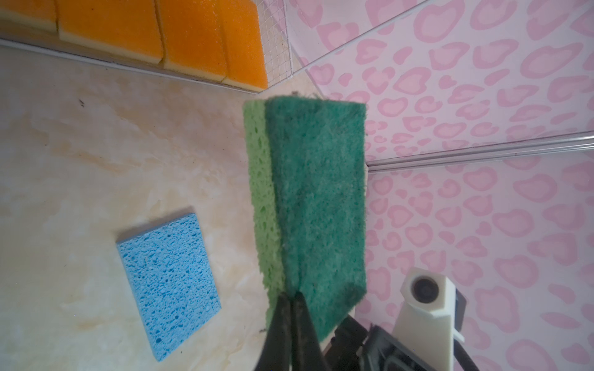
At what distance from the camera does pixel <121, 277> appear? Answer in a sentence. The range from the camera to pixel <121, 277> is 20.0 cm.
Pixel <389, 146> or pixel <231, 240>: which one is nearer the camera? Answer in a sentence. In this photo, of pixel <389, 146> and pixel <231, 240>, the one closer to the camera is pixel <231, 240>.
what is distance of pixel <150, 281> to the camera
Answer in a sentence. Along the camera's viewing axis, pixel <150, 281> is 20.7 cm out.
